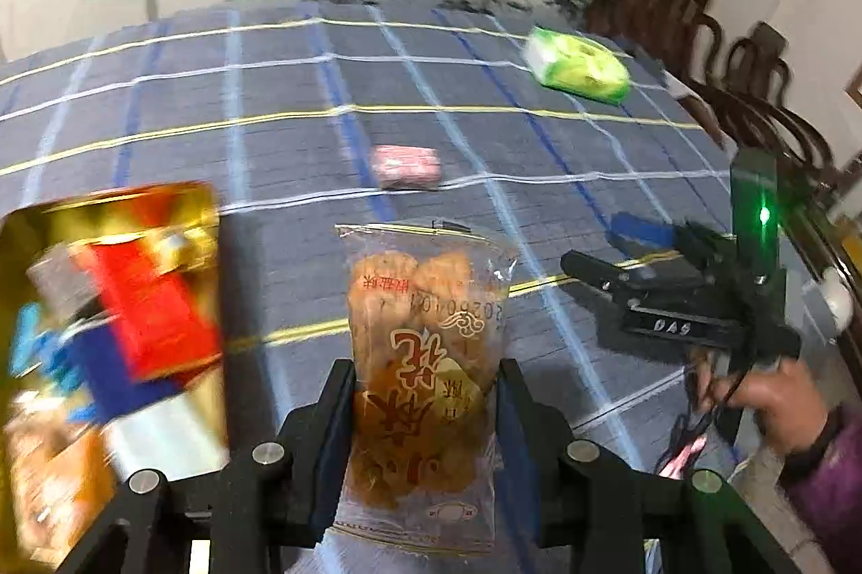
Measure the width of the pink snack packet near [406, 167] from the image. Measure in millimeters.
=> 36 millimeters
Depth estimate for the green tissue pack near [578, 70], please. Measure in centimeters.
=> 49.3 centimeters
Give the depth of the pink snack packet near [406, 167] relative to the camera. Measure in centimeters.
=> 32.5 centimeters
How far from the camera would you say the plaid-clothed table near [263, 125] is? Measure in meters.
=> 0.354 meters
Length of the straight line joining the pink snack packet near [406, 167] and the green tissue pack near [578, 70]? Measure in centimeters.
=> 32.5 centimeters
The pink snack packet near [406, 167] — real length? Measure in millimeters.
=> 56 millimeters
